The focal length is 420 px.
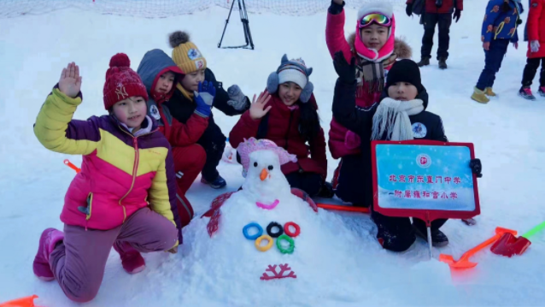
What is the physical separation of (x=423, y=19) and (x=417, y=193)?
17.2ft

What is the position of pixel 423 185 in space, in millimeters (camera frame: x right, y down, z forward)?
(851, 178, 2377)

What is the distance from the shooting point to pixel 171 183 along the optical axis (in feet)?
7.63

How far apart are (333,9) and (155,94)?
4.52ft

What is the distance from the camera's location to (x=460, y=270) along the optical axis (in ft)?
7.28

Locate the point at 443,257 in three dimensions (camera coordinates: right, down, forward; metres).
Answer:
(0.92, 0.56, 2.27)

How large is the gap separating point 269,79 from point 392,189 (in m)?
1.15

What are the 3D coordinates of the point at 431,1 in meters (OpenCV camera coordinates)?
(2.50, -2.39, 6.62)

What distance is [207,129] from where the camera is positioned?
3330 mm

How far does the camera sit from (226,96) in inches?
127

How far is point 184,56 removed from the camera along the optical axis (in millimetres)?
3004

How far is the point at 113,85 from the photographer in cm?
204

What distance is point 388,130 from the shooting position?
2473mm

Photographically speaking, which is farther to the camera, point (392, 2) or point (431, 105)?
point (392, 2)

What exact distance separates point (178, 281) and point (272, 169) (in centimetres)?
78

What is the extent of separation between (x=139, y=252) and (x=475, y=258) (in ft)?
6.12

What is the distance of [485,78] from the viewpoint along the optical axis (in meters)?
5.61

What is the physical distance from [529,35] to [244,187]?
5010 mm

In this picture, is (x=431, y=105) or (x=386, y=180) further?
(x=431, y=105)

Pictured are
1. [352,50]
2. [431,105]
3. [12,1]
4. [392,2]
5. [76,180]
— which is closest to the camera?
[76,180]

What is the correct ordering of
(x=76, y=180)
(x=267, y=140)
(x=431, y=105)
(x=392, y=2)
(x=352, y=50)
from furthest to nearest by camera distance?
(x=392, y=2)
(x=431, y=105)
(x=352, y=50)
(x=267, y=140)
(x=76, y=180)

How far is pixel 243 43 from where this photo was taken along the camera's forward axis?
306 inches

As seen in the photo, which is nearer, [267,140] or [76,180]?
[76,180]
